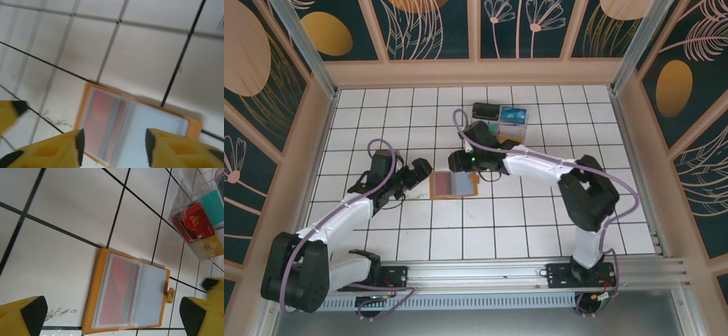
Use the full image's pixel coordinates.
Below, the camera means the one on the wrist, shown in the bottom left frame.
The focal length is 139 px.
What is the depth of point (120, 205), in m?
0.199
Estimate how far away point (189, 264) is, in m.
0.332
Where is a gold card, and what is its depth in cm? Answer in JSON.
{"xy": [210, 246], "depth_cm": 32.5}
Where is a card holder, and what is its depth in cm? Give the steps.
Location: (129, 298)
Endpoints: (123, 329), (138, 259)
Apparent size = √((138 - 123)² + (329 - 259)²) = 72 px
Real size ≈ 10.2 cm
Distance = focal length × real size / apparent size = 139 × 10.2 / 72 = 19.7 cm
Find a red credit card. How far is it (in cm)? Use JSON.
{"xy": [117, 294], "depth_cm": 18.3}
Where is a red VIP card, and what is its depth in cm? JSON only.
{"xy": [194, 222], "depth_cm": 27.3}
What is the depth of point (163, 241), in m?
0.264
